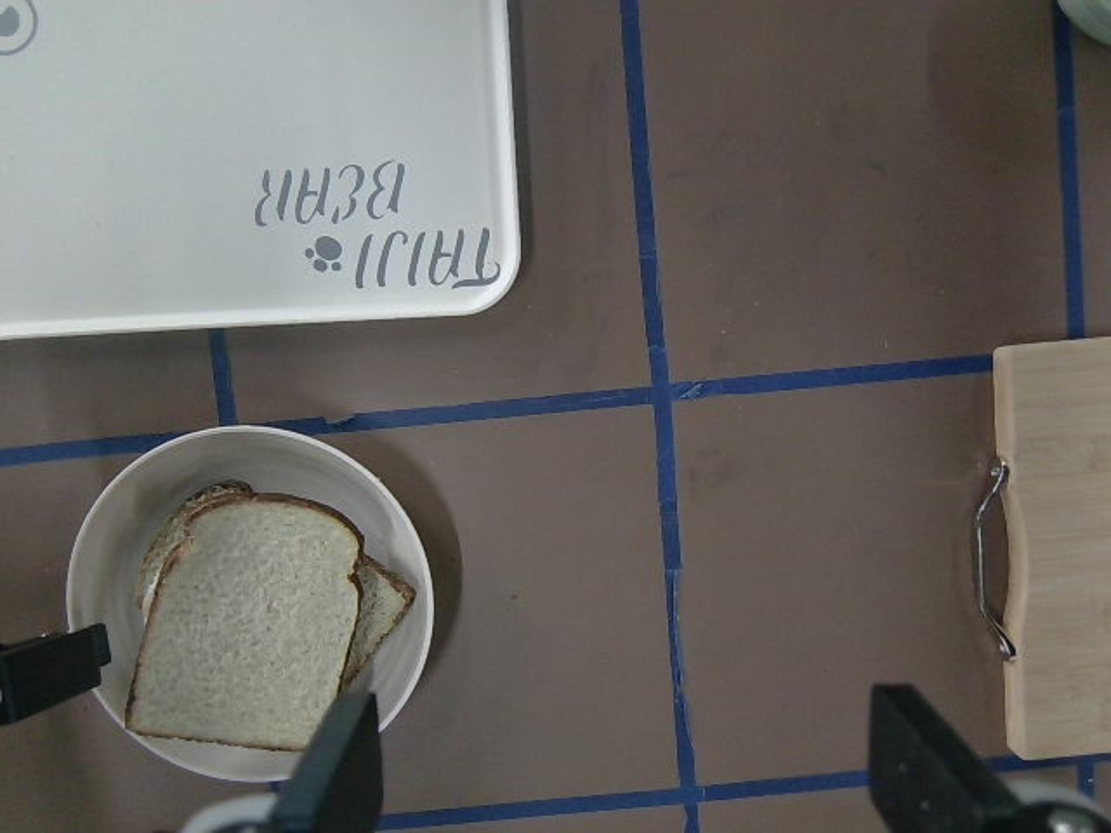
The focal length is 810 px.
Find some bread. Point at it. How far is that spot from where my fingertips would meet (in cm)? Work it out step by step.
Where the fingertips would meet: at (618, 707), depth ≈ 16.0 cm
Bread: at (245, 646), depth ≈ 42.3 cm
Ahead = object depth - fingertip depth = 42.3 - 16.0 = 26.3 cm
Right of the fingertips ≈ -17.6 cm
Down from the fingertips ≈ 6.3 cm
Straight-line distance = √(ahead² + right² + down²) = √(26.3² + (-17.6)² + 6.3²) = 32.3 cm
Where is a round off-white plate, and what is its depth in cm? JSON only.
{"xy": [275, 460], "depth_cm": 45.2}
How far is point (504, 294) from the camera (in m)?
0.439
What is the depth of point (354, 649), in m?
0.450
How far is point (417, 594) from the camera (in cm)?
45.3
